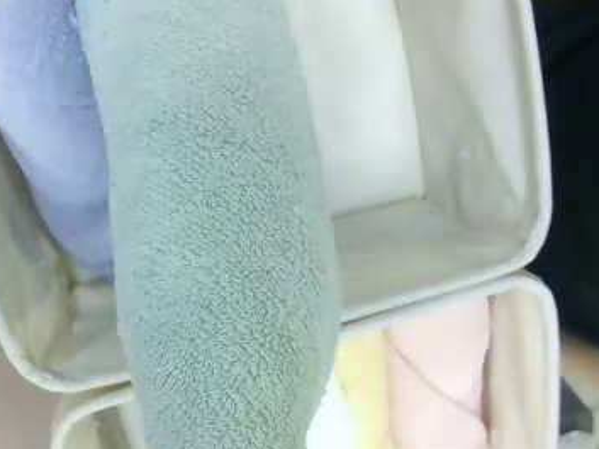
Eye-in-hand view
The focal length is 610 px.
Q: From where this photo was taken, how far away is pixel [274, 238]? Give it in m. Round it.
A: The depth is 0.12 meters.
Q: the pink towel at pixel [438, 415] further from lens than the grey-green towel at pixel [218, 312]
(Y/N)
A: Y.
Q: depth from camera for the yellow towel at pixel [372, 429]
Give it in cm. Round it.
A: Roughly 39 centimeters.
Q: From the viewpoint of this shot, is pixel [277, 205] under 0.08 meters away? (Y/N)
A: N.
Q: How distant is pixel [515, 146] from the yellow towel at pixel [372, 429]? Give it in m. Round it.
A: Looks like 0.20 meters.
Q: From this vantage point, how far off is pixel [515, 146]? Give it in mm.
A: I'd say 319 millimeters.
